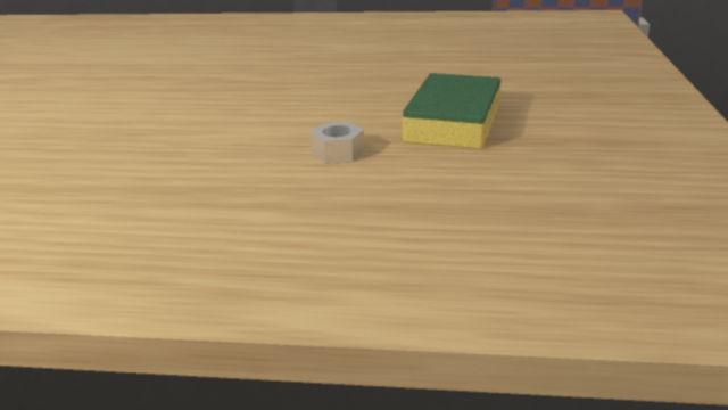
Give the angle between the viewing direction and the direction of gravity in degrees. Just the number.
61
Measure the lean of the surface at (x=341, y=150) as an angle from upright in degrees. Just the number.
0
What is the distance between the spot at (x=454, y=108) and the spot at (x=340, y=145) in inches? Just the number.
4.1
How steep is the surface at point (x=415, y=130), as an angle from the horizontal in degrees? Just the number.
90
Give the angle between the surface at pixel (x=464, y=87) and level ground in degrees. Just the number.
0
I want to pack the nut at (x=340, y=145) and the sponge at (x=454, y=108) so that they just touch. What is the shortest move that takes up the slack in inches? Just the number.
1.5
